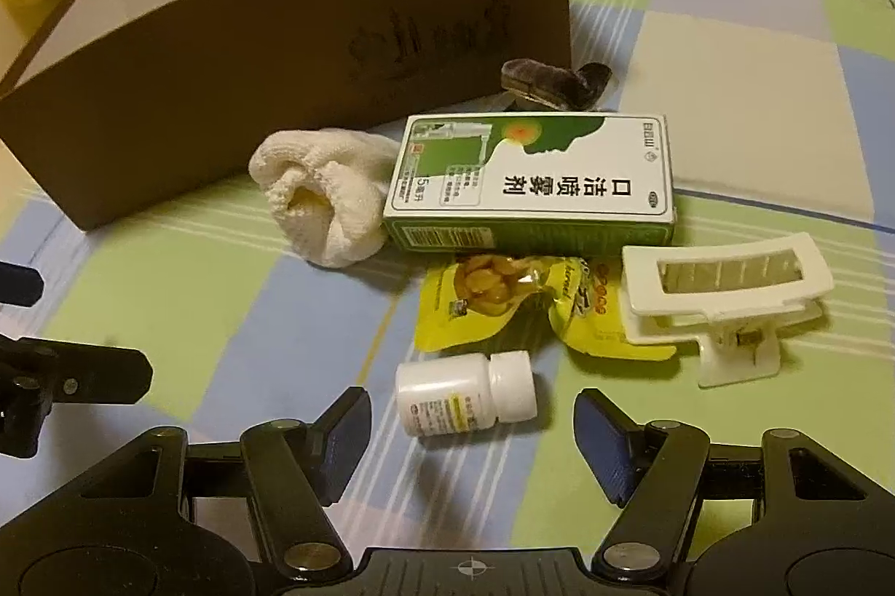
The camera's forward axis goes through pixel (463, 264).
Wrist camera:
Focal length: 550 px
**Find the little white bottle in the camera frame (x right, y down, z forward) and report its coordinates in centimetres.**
(-0.2, 4.3, 18.2)

